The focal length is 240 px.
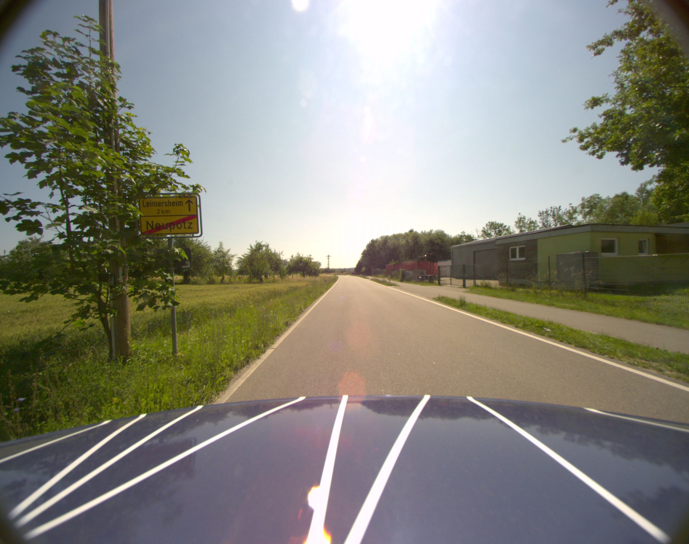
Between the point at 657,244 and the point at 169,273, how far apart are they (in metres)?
25.2

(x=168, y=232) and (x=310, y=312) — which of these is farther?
(x=310, y=312)

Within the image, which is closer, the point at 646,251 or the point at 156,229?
the point at 156,229

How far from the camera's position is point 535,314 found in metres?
8.41

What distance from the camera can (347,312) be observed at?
33.2ft

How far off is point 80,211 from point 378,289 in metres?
19.6

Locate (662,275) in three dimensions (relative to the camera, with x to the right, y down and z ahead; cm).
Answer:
(2036, 7, 1559)

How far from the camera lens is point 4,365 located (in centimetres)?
345

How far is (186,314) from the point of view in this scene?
680 centimetres

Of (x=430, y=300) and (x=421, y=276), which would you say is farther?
(x=421, y=276)

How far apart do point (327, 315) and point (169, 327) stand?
5.02 m

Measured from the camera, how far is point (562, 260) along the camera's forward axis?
47.7 ft

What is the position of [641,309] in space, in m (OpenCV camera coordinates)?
(9.78, 1.14, 8.01)

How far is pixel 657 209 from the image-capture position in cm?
921

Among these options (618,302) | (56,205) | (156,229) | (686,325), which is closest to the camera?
(56,205)

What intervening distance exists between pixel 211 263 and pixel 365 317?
30.5 m

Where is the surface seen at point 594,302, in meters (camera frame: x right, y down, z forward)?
(9.63, 1.10, 9.38)

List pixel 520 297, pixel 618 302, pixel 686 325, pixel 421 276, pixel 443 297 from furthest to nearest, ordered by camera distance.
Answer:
pixel 421 276 → pixel 443 297 → pixel 520 297 → pixel 618 302 → pixel 686 325

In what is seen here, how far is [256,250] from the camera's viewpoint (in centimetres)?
4609

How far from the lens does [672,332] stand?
5710 millimetres

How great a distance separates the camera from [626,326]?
649 centimetres

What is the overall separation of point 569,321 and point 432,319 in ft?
12.7

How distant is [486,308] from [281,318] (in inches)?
313
